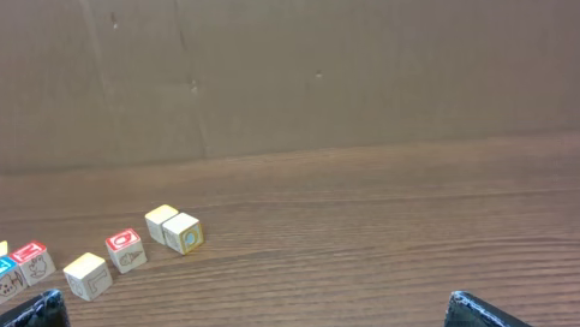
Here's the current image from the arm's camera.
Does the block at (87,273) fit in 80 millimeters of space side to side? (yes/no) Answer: yes
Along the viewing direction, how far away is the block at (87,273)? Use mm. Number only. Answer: 368
